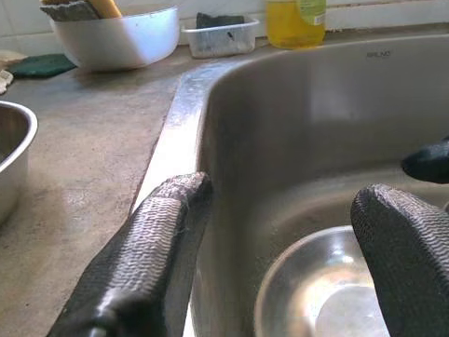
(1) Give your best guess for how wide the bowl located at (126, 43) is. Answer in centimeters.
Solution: ~5.3 centimetres.
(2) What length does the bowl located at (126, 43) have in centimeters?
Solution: ~11.7 centimetres.
